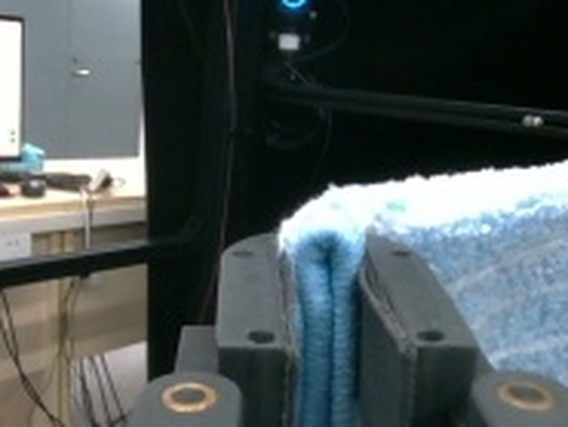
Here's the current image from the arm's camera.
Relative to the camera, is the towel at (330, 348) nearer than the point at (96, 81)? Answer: yes
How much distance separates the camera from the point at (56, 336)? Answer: The camera is 1.54 meters from the point at (56, 336).
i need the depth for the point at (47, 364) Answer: 1.54 meters.
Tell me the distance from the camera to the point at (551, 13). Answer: About 1.07 meters.
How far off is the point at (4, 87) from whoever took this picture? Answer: It's about 1.63 meters away.
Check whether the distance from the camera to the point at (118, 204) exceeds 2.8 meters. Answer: no
